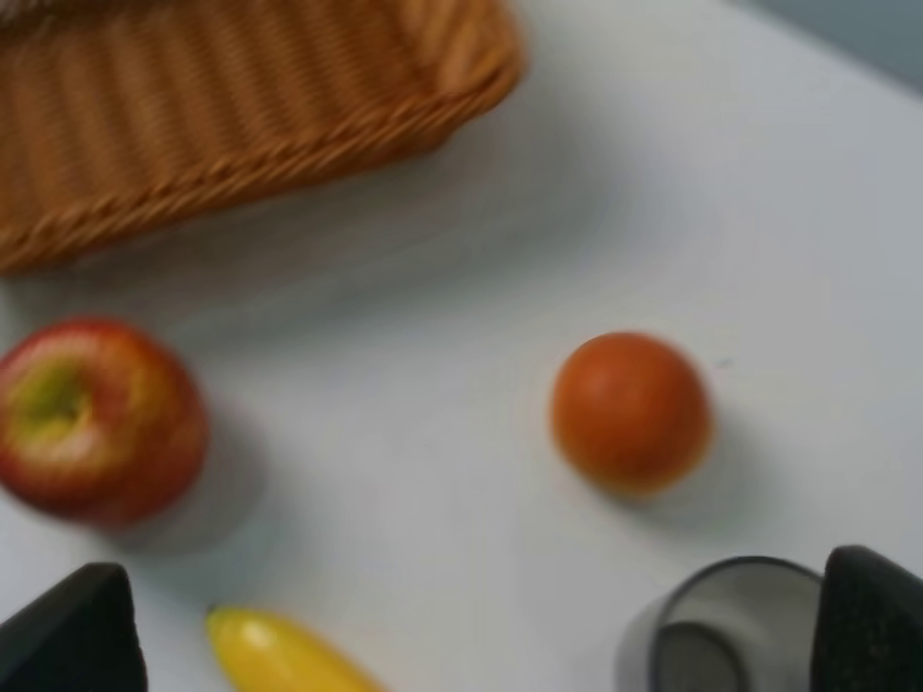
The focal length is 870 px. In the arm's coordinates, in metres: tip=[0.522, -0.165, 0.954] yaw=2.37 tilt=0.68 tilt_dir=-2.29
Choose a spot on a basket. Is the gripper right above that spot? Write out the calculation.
Basket: pixel (152, 114)
Going straight down, the gripper lands at: (493, 600)
Offset right in the image ≈ -0.162 m
Offset up in the image ≈ 0.226 m
Image right, in the arm's axes = (cos(yaw), sin(yaw)) = (cos(2.37), sin(2.37)) = (-0.717, 0.697)
Image up, in the arm's axes = (-sin(yaw), cos(yaw)) = (-0.697, -0.717)
Move = offset right × image right + offset up × image up = -0.162 × (-0.717, 0.697) + 0.226 × (-0.697, -0.717) = (-0.041, -0.275) m
Goal = tip + move = (0.522, -0.165) + (-0.041, -0.275) = (0.481, -0.440) m
Distance to move = √((-0.041)² + (-0.275)²) = 0.278 m
Lined up (within 0.02 m)? 0.278 ≥ 0.02, so no
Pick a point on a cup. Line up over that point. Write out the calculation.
Cup: pixel (731, 630)
Going straight down, the gripper lands at: (493, 600)
Offset right in the image ≈ 0.092 m
Offset up in the image ≈ -0.011 m
Image right, in the arm's axes = (cos(yaw), sin(yaw)) = (cos(2.37), sin(2.37)) = (-0.717, 0.697)
Image up, in the arm's axes = (-sin(yaw), cos(yaw)) = (-0.697, -0.717)
Move = offset right × image right + offset up × image up = 0.092 × (-0.717, 0.697) + (-0.011) × (-0.697, -0.717) = (-0.058, 0.072) m
Goal = tip + move = (0.522, -0.165) + (-0.058, 0.072) = (0.464, -0.093) m
Distance to move = √((-0.058)² + 0.072²) = 0.092 m
Already lined up (within 0.02 m)? 0.092 ≥ 0.02, so no
